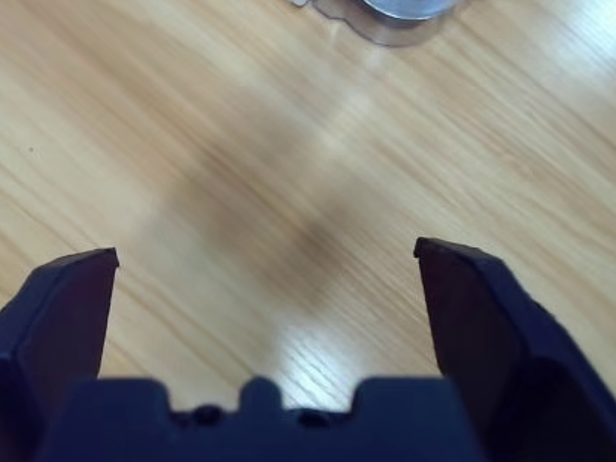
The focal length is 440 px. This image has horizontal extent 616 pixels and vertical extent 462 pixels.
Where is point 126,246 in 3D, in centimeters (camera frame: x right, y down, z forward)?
(-9.7, 0.8, 22.9)

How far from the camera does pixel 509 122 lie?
0.861ft

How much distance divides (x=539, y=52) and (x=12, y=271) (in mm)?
312

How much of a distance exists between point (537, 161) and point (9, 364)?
26.7 centimetres

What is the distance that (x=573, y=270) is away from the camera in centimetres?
25.4

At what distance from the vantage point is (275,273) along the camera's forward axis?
9.29 inches

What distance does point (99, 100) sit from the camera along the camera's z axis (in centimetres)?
24.0

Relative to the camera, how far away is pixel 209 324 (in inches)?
8.97

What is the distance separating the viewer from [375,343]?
0.774 ft

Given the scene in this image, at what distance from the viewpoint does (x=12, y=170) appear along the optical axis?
22.8 cm

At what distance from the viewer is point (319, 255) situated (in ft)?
0.79

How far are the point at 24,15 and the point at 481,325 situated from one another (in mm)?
281

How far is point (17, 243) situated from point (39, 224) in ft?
0.05

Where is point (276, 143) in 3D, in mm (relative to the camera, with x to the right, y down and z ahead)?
(-17, -47, 247)

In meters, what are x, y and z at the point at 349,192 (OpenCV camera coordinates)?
(0.022, -0.020, 0.247)

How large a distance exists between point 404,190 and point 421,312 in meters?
0.07

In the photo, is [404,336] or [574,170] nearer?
[404,336]

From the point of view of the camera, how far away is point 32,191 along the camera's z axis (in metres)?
0.23

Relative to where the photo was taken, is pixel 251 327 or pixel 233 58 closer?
pixel 251 327

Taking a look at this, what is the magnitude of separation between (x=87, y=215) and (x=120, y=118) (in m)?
0.06
